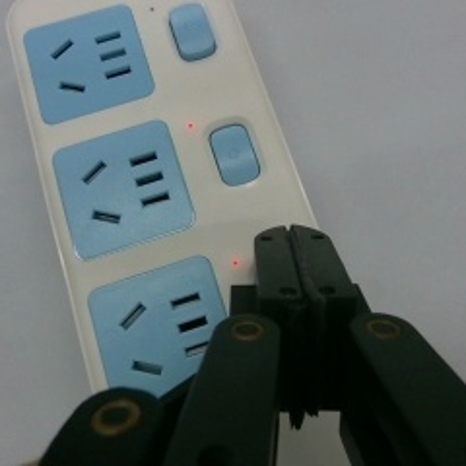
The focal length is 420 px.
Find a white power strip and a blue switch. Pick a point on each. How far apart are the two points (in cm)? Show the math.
White power strip: pixel (169, 179), depth ≈ 11.9 cm
Blue switch: pixel (189, 24), depth ≈ 12.9 cm
Gap across the image ≈ 4.9 cm
Depth gap = 12.9 - 11.9 = 1.0 cm
Distance = √(gap across the image² + depth gap²) = √(4.9² + 1.0²) = 5.0 cm
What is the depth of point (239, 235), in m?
0.116
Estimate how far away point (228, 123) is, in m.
0.123
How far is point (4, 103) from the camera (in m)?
0.156
